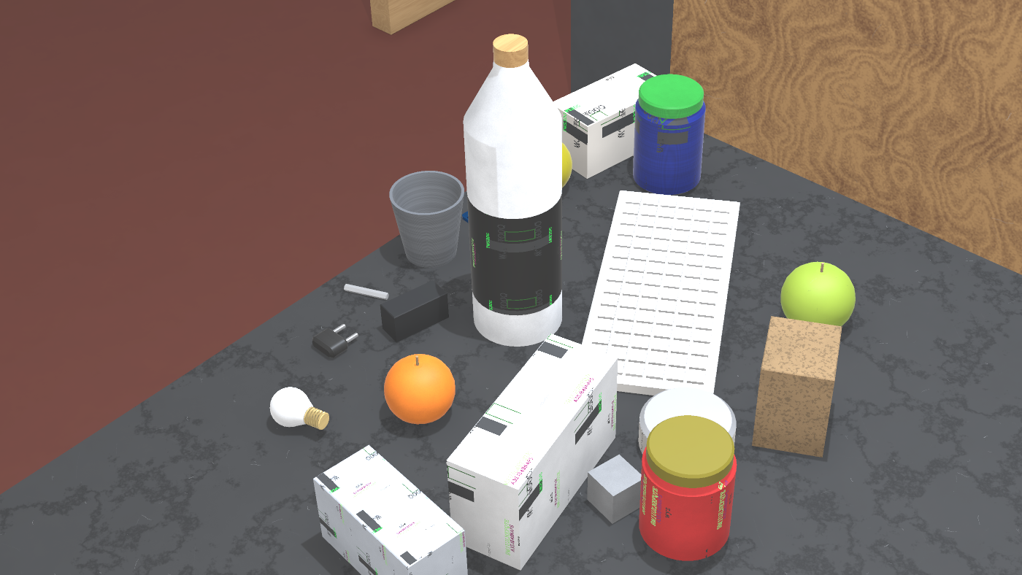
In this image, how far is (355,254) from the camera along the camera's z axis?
273.6cm

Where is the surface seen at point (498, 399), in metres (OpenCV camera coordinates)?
(-0.011, 0.094, 1.228)

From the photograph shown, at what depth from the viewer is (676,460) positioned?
3.820 ft

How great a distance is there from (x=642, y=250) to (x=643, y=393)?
0.647ft

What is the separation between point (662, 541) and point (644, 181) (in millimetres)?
514

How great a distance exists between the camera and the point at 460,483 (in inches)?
46.65

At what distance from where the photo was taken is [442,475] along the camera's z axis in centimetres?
129.8

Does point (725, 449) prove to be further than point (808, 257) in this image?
No

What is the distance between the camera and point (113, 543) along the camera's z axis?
4.092 ft

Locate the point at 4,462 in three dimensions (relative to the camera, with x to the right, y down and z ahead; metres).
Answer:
(-0.807, 0.280, 2.345)

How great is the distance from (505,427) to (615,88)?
1.878 feet

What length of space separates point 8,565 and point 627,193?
0.733 m

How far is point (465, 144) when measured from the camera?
4.317ft

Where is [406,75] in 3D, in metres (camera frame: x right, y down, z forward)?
(-0.229, -0.464, 3.217)

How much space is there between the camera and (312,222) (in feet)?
9.238

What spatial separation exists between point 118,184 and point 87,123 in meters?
0.251

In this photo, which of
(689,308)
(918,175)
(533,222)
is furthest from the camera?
(918,175)

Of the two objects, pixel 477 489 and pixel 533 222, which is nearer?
pixel 477 489

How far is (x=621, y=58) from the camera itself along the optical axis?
2952 mm

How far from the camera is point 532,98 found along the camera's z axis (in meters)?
1.275

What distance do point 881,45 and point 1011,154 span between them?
18.4 cm

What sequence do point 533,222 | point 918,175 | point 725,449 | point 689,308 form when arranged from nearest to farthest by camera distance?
point 725,449 < point 533,222 < point 689,308 < point 918,175

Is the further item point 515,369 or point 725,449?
point 515,369
